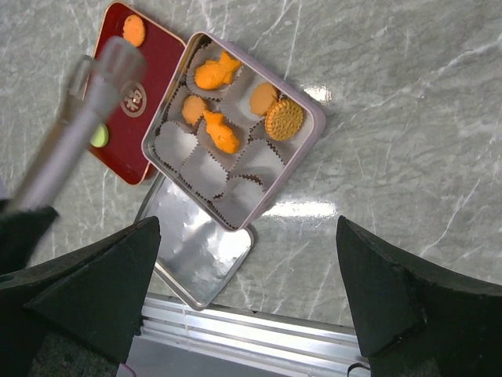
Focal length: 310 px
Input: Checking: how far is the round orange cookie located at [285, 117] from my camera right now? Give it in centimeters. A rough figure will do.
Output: About 35 centimeters.
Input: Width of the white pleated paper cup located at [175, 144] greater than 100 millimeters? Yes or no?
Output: No
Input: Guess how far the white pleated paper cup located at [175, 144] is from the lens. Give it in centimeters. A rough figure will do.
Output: 43 centimeters.
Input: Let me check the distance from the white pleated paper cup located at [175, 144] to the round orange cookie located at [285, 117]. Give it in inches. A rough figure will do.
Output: roughly 7 inches
